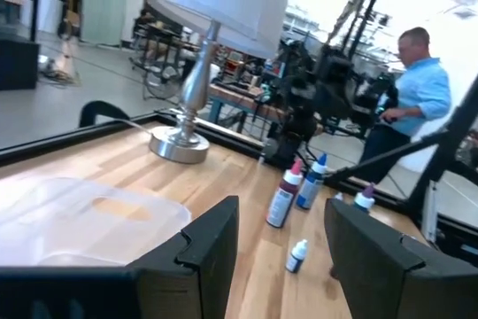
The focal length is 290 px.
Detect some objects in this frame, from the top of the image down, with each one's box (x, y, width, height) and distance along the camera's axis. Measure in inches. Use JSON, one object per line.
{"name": "silver table lamp", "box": [148, 0, 139, 164], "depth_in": 18.2}
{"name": "blue glue bottle", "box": [297, 153, 30, 56], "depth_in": 22.6}
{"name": "red glue bottle", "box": [266, 160, 37, 68], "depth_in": 18.7}
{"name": "blue glue bottle", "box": [353, 183, 22, 31], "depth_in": 18.5}

